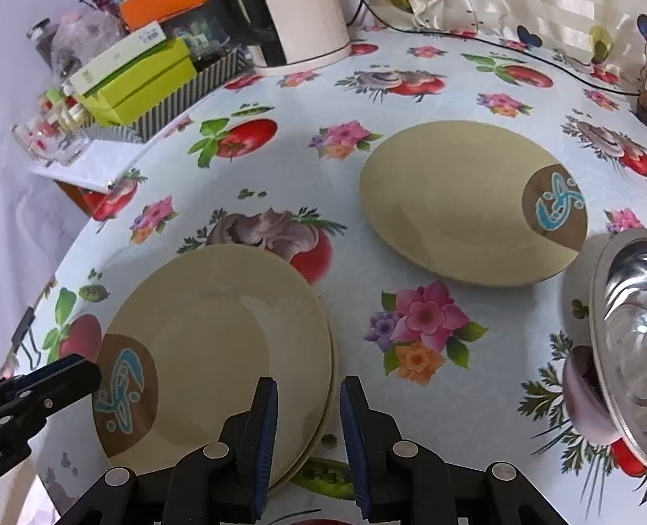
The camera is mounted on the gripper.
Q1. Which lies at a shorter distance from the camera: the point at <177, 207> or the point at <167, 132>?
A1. the point at <177, 207>

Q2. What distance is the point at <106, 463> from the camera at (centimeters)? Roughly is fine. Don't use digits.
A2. fifteen centimetres

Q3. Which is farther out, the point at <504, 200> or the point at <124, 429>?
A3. the point at <504, 200>

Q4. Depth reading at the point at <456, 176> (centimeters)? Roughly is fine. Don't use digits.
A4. twenty-one centimetres

